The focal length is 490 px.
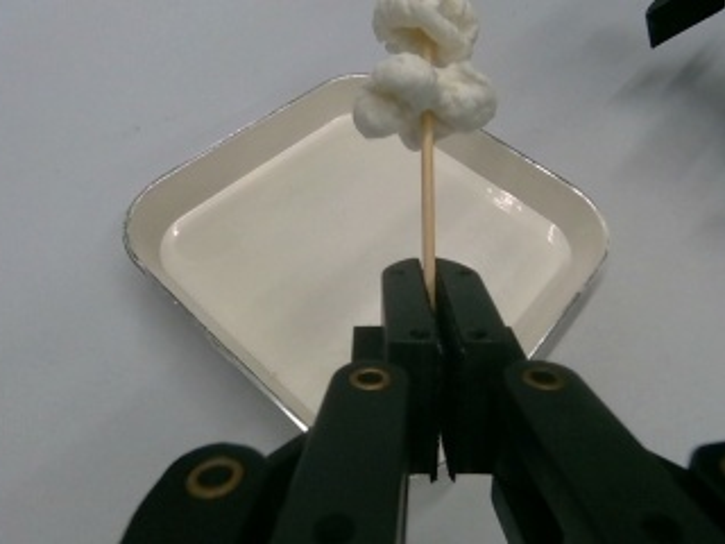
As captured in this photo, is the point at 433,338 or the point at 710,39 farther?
the point at 710,39

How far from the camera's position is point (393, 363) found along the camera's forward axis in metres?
0.079

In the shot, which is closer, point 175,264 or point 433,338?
point 433,338

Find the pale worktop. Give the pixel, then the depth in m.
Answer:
[16,341], 0.171 m

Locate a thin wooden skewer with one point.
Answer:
(427, 193)

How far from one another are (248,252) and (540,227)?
0.413 feet

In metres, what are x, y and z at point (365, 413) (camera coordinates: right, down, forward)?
(0.000, 0.018, 0.063)

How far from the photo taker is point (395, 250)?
20.2 cm

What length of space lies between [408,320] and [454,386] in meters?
0.013

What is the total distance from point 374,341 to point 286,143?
160mm

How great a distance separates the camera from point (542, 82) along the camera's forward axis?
0.925ft

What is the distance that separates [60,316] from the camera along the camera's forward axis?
0.177 metres

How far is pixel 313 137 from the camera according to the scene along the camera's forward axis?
0.236 m

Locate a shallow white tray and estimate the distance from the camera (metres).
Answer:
(234,257), 0.195 metres

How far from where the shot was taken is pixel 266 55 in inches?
10.81

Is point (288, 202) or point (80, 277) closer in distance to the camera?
point (80, 277)

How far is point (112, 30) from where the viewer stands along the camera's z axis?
0.278m

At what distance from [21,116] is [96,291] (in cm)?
11.2

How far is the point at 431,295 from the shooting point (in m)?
0.097

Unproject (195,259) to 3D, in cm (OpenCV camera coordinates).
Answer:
(-6.5, -0.5, 19.3)
